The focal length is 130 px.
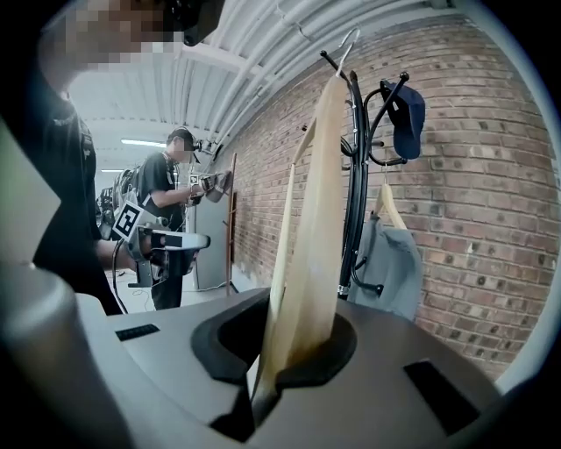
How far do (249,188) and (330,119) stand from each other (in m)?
1.542

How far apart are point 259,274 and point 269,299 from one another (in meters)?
1.345

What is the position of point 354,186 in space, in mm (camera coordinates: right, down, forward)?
(211, -100, 341)

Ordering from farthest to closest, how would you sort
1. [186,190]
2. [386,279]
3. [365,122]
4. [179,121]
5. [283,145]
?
1. [179,121]
2. [283,145]
3. [186,190]
4. [365,122]
5. [386,279]

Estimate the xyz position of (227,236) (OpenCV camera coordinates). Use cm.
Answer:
(-50.7, 14.1, 122.2)

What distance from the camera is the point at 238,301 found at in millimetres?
82

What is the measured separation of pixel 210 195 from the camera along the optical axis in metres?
0.844

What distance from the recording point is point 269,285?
1.188 meters

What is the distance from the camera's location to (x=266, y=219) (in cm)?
123.9

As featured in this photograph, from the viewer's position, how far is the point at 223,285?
1.822 m

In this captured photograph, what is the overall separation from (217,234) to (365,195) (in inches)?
70.29

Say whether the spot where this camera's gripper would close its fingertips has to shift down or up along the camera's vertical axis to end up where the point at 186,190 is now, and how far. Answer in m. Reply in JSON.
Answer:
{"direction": "up", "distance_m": 0.250}

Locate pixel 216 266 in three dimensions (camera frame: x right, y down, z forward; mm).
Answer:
(-923, 640, 1749)

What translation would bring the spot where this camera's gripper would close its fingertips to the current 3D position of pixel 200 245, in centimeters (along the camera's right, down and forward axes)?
(-13.9, -1.0, 11.4)

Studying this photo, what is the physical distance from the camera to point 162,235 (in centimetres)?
19.3

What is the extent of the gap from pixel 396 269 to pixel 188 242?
14.51 inches

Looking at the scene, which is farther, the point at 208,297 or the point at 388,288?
the point at 208,297

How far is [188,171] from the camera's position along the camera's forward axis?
8.112ft

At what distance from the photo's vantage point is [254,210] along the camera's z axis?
141.3 centimetres

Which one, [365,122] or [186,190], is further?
[186,190]

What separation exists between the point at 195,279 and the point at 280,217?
152.9cm

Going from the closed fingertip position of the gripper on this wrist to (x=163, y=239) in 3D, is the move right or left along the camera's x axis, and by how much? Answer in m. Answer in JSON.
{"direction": "left", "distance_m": 0.205}

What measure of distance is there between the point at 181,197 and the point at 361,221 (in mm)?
943

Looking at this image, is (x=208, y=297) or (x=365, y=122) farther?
(x=208, y=297)

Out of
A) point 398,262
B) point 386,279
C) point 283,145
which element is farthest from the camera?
point 283,145

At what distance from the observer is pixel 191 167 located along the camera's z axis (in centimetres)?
249.5

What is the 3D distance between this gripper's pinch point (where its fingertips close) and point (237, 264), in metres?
1.890
